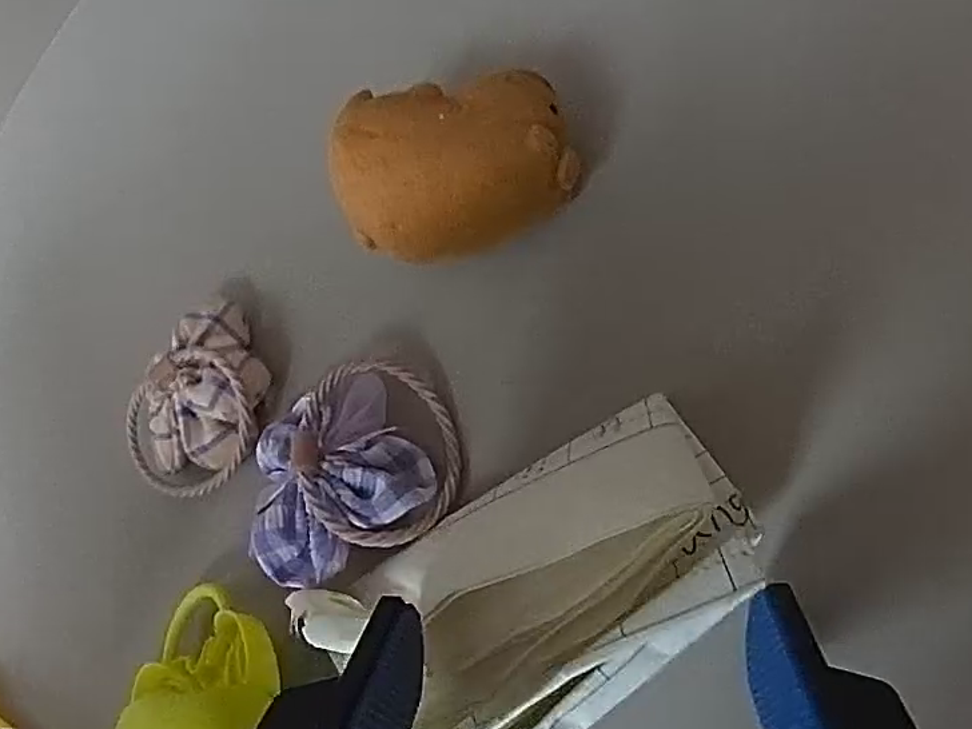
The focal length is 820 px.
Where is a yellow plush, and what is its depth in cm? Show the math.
Location: (438, 175)
Opposite edges: (333, 185), (575, 151)
Apparent size = sqrt((575 - 333)^2 + (185 - 151)^2) = 244 px
Physical size: about 4.5 cm
Depth = focal length * physical size / apparent size = 820 * 4.5 / 244 = 15.1 cm
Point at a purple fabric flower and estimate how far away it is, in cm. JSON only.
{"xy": [334, 465], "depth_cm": 14.5}
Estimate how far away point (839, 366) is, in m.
0.132
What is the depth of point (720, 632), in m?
0.126
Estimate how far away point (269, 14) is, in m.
0.207
